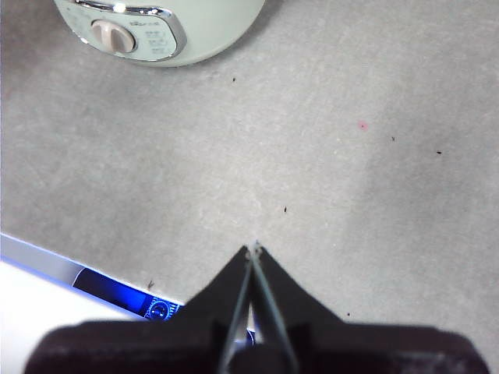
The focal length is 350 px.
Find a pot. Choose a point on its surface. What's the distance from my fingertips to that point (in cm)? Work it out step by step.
Where the fingertips would meet: pixel (255, 253), depth ≈ 13.4 cm
Pot: pixel (219, 32), depth ≈ 36.8 cm
Forward = object depth - fingertip depth = 36.8 - 13.4 = 23.4 cm
Right of the fingertips ≈ -3.8 cm
Down from the fingertips ≈ -18.7 cm
Distance = √(forward² + right² + down²) = √(23.4² + (-3.8)² + (-18.7)²) = 30.2 cm
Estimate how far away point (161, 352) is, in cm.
5.2
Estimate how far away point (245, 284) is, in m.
0.10
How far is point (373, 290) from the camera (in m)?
0.37
